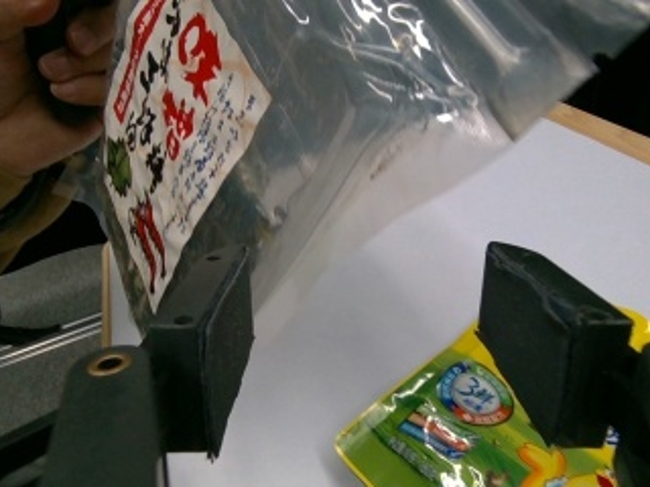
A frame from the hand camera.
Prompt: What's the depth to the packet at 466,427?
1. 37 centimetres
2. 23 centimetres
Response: 2

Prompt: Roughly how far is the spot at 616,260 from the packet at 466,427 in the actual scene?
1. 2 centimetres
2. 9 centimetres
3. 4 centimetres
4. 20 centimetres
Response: 4

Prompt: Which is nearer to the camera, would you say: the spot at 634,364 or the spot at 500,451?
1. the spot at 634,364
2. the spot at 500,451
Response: 1

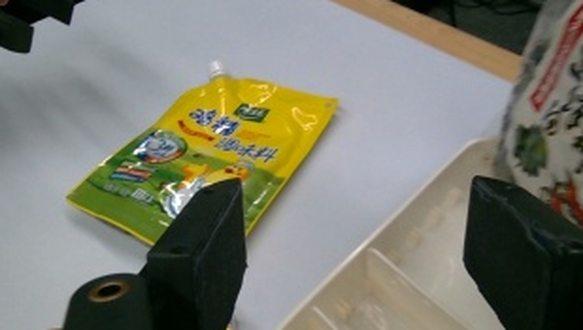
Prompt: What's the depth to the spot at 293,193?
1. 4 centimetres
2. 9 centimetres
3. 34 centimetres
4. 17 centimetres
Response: 3

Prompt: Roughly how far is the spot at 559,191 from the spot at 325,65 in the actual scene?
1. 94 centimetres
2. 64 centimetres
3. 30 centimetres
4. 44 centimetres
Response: 3

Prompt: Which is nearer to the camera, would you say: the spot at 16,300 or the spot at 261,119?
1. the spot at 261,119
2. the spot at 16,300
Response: 2

